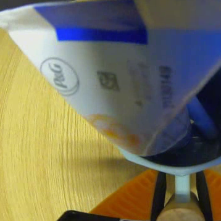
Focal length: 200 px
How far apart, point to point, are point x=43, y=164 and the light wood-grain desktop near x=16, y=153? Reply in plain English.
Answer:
About 2.8in.
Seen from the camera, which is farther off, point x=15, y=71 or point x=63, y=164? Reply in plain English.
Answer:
Point x=15, y=71 is the farther one.
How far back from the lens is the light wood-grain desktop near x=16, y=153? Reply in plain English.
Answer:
13.0in.
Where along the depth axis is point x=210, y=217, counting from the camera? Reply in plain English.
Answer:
2.8in from the camera.
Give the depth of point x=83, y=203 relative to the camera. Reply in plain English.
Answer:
It's roughly 10.3in from the lens.
